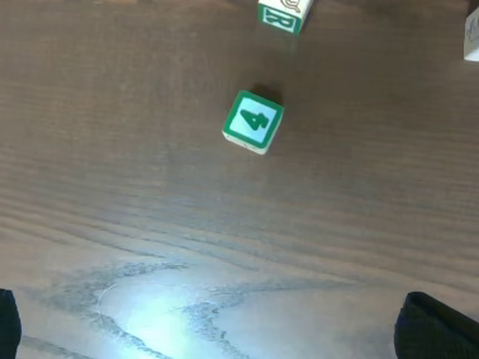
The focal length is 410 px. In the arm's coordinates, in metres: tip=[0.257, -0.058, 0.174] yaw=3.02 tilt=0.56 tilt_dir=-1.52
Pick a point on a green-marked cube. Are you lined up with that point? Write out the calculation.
Green-marked cube: at (255, 116)
Where the gripper would land: (231, 243)
Error right in the image ≈ 0.015 m
Error up in the image ≈ 0.080 m
Image right, in the arm's axes = (cos(yaw), sin(yaw)) = (cos(3.02), sin(3.02)) = (-0.993, 0.121)
Image up, in the arm's axes = (-sin(yaw), cos(yaw)) = (-0.121, -0.993)
Move = error right · image right + error up · image up = 0.015 · (-0.993, 0.121) + 0.080 · (-0.121, -0.993) = (-0.025, -0.078) m
New position = tip + move = (0.257, -0.058) + (-0.025, -0.078) = (0.232, -0.136) m
Length of the move = √((-0.025)² + (-0.078)²) = 0.082 m
Lined up (within 0.02 m)? 0.082 ≥ 0.02, so no
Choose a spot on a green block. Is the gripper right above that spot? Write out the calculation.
Green block: at (274, 18)
Where the gripper would land: (231, 243)
Error right in the image ≈ 0.028 m
Error up in the image ≈ 0.149 m
Image right, in the arm's axes = (cos(yaw), sin(yaw)) = (cos(3.02), sin(3.02)) = (-0.993, 0.121)
Image up, in the arm's axes = (-sin(yaw), cos(yaw)) = (-0.121, -0.993)
Move = error right · image right + error up · image up = 0.028 · (-0.993, 0.121) + 0.149 · (-0.121, -0.993) = (-0.046, -0.145) m
New position = tip + move = (0.257, -0.058) + (-0.046, -0.145) = (0.211, -0.203) m
Length of the move = √((-0.046)² + (-0.145)²) = 0.152 m
Lined up (within 0.02 m)? 0.152 ≥ 0.02, so no
